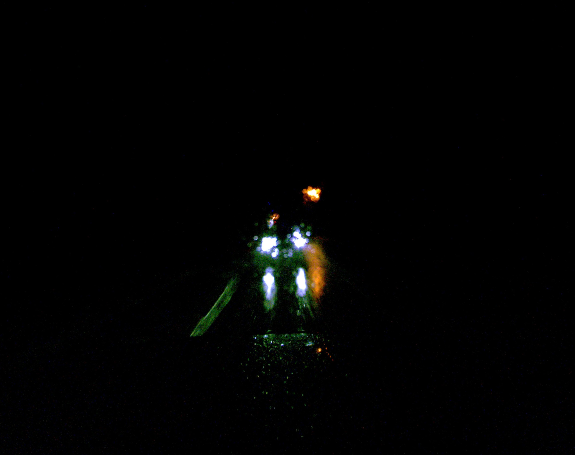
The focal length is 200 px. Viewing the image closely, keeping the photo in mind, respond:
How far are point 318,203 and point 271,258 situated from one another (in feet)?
70.1

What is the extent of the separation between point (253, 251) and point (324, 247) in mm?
5247

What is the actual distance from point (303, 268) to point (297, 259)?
1108 millimetres

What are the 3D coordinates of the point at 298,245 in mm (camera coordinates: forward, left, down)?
(9945, -476, 756)

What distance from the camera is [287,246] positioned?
29.7ft

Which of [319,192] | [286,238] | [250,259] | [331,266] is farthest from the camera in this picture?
[319,192]

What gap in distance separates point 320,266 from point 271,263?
2.26m

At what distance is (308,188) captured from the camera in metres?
34.0

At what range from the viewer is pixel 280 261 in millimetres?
9115

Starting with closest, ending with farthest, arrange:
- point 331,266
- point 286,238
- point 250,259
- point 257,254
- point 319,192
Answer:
point 331,266 < point 286,238 < point 250,259 < point 257,254 < point 319,192

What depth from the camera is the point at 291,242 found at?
31.9ft

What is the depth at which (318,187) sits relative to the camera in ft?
104

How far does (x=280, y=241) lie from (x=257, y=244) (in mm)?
11101

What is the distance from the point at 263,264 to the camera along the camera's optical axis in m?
9.32

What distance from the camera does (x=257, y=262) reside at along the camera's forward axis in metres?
9.84

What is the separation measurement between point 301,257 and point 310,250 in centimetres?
302

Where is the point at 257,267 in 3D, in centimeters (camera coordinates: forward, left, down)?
(882, 136, 163)

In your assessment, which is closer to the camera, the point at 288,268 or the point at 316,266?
the point at 316,266

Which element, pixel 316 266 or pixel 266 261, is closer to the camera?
pixel 316 266

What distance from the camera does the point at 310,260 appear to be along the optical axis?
957cm

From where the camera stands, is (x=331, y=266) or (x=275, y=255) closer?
(x=331, y=266)

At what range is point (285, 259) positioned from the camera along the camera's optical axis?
9533mm

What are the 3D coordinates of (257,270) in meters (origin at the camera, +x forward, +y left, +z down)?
(8.13, 1.24, 1.63)
